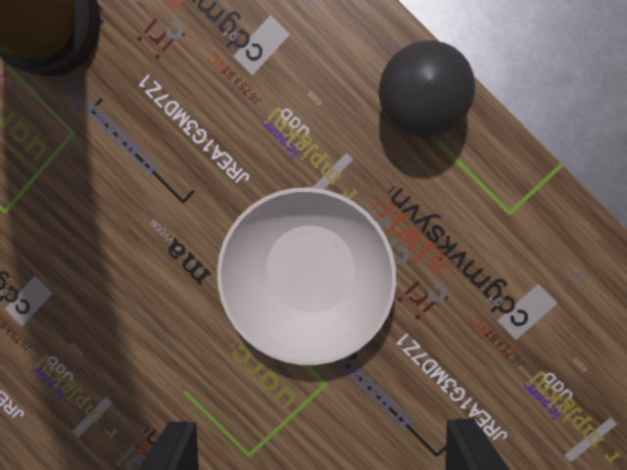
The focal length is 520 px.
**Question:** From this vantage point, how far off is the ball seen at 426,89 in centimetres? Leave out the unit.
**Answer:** 33.7

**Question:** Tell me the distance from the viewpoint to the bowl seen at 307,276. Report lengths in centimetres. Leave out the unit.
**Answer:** 42.2

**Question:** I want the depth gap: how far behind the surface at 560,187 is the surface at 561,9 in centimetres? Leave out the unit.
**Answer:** 75.7

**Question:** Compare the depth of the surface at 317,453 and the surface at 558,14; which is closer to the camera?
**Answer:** surface at 317,453

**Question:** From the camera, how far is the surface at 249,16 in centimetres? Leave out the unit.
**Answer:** 40.8

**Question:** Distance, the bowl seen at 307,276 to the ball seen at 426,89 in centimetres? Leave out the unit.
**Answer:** 17.2

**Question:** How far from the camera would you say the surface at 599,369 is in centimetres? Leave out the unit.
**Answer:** 41.0

